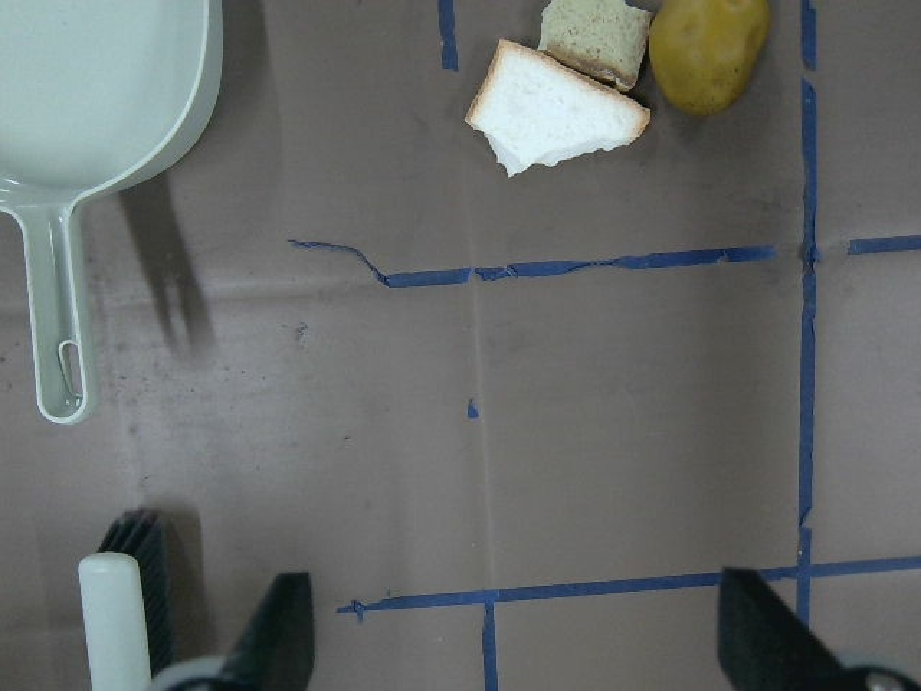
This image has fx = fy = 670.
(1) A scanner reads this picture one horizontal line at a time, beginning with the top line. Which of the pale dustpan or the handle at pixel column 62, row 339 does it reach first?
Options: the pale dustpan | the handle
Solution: the pale dustpan
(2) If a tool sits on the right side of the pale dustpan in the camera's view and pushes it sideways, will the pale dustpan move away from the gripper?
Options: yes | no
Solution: yes
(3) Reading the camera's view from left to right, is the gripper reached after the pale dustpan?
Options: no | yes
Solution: yes
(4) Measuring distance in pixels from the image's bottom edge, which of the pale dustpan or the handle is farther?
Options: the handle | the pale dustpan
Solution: the pale dustpan
